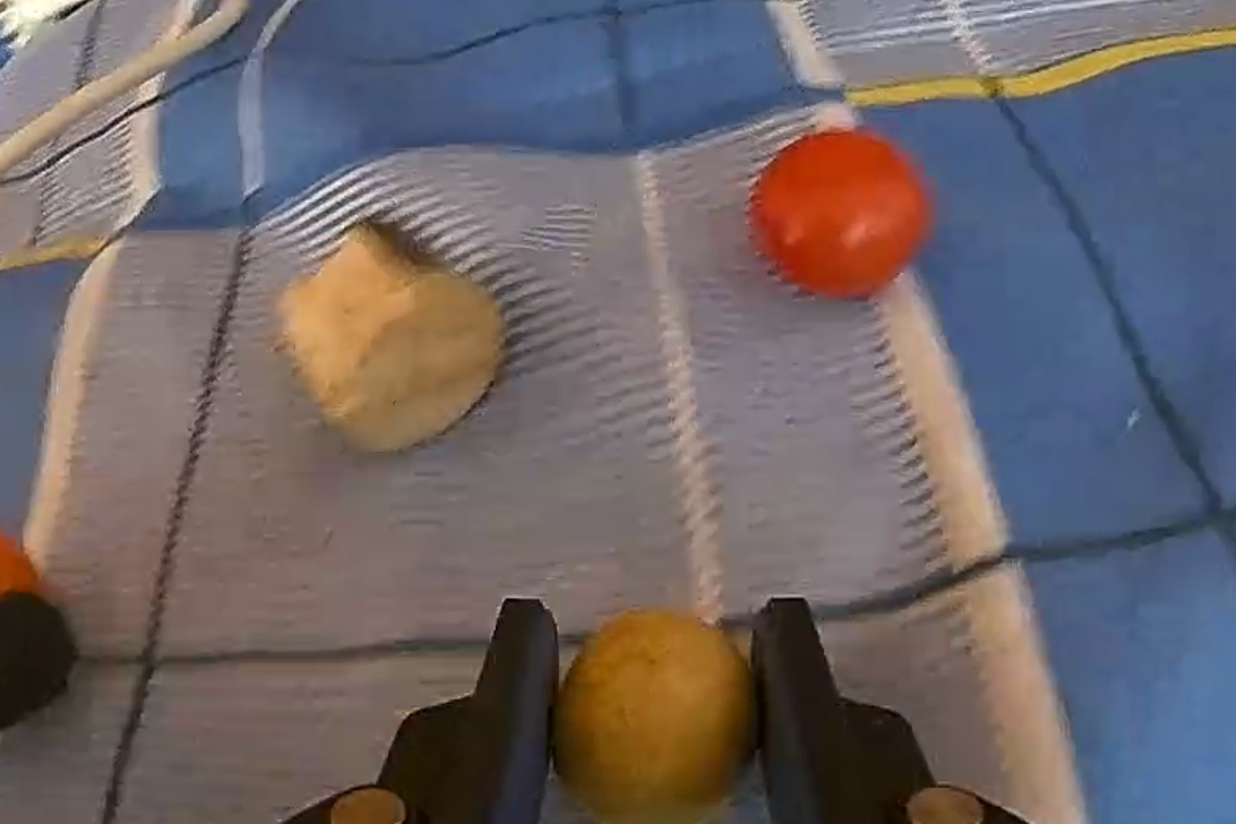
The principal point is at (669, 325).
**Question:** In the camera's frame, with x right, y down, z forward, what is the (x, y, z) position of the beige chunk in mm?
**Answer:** (-40, -1, 145)

